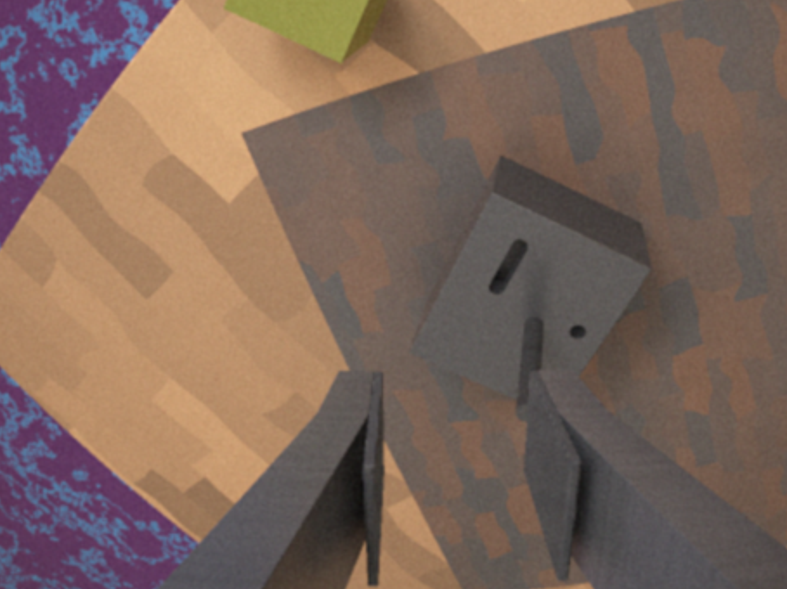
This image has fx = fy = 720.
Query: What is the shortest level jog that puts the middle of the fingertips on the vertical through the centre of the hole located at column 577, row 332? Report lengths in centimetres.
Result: 9.0 cm
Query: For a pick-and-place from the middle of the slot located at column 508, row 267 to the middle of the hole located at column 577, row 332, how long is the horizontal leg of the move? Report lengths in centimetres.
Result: 4.6 cm
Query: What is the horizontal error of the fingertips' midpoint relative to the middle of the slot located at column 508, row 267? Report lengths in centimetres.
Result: 5.2 cm
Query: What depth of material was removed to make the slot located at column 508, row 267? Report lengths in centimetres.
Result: 1.3 cm
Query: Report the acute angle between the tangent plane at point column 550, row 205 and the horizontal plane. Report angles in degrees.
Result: 90°
